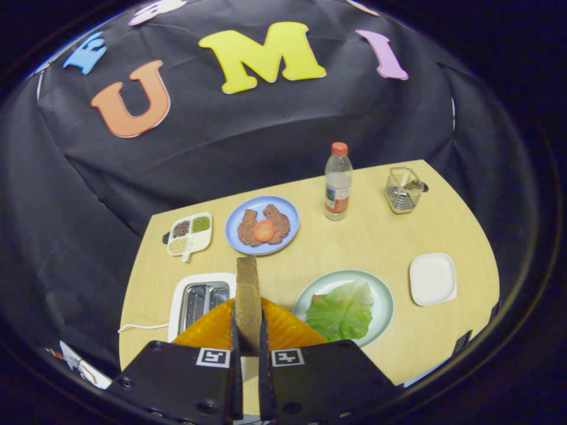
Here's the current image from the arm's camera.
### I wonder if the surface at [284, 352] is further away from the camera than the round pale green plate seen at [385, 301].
no

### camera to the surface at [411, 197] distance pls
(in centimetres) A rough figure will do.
44

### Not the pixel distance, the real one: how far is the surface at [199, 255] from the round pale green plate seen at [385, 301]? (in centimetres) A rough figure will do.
48

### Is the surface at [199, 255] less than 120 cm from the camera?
yes

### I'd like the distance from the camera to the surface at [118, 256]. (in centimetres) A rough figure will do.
62

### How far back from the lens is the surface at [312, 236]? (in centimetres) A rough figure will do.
48

